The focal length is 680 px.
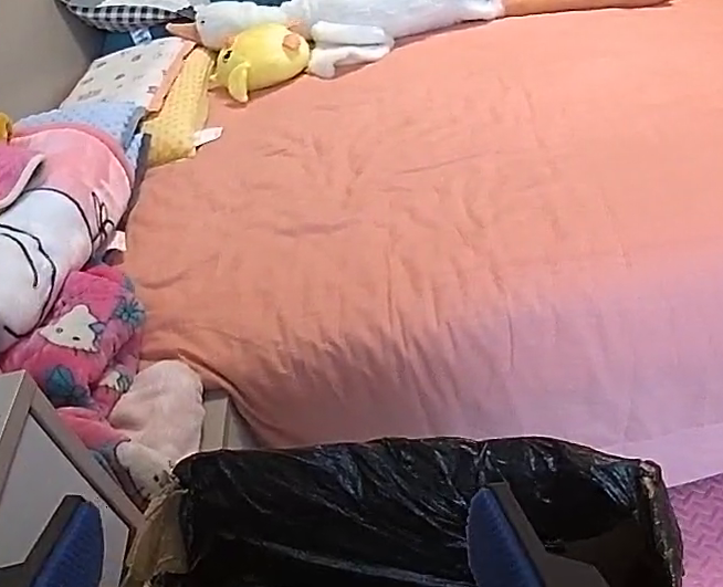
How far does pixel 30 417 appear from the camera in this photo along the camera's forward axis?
0.402m

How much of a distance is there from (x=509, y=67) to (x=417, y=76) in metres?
0.179

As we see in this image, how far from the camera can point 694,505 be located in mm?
952

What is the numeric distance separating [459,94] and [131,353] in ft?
2.376

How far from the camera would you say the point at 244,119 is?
129.1 centimetres

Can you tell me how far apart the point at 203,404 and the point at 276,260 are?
229mm

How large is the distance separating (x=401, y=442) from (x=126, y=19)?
1595mm

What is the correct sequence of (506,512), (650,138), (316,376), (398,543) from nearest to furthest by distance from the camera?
1. (506,512)
2. (398,543)
3. (316,376)
4. (650,138)

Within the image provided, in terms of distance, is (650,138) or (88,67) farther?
(88,67)

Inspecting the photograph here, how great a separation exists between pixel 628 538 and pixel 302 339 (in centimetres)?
51.9

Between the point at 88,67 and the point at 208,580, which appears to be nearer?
the point at 208,580

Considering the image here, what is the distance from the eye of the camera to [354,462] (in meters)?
0.414

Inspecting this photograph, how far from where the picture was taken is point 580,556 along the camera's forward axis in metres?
0.403

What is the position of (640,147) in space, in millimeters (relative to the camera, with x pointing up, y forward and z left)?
(216, 924, -413)

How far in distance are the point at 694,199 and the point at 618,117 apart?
23.5 centimetres

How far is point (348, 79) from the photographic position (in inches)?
52.06

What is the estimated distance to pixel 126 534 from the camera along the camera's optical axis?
0.495 meters

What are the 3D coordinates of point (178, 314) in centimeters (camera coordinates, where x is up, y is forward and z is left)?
(-2.7, 86.4, 23.8)

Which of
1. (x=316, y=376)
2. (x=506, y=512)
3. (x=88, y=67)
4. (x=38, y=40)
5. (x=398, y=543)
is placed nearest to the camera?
(x=506, y=512)

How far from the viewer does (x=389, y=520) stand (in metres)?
0.417

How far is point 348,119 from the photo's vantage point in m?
1.186

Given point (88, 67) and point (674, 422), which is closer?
point (674, 422)

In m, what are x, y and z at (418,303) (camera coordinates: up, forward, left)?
(-0.012, 0.815, -0.069)
